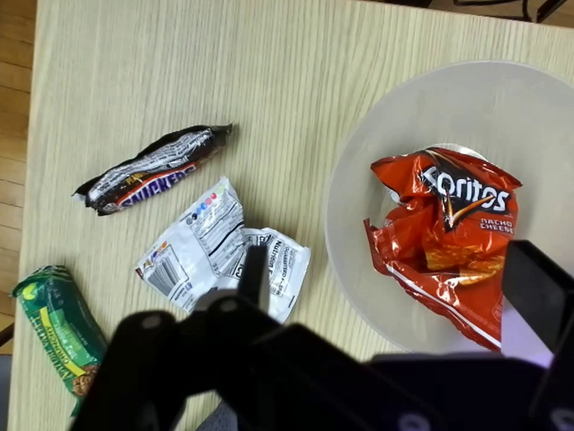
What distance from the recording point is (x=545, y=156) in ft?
1.089

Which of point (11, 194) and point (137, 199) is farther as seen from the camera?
point (11, 194)

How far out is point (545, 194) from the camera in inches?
13.34

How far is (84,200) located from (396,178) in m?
0.250

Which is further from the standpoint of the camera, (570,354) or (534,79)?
(534,79)

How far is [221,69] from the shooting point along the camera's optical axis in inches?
14.56

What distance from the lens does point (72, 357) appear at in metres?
0.383

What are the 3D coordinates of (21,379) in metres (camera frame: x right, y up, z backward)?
(-0.247, -0.153, -0.420)

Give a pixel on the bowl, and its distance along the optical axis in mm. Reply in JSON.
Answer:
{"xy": [570, 167], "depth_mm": 326}

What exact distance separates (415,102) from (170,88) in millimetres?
203

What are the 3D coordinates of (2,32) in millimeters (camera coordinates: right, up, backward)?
(-659, 424, -1046)

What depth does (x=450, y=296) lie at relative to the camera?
28.9 cm

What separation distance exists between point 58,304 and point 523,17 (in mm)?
564

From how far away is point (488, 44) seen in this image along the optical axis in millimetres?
351

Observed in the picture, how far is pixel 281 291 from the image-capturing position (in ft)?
1.171

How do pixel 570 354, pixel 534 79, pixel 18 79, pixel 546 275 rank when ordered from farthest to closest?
pixel 18 79
pixel 534 79
pixel 546 275
pixel 570 354

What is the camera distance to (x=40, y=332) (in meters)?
0.385

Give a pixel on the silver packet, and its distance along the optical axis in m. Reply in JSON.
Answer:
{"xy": [217, 222], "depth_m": 0.353}
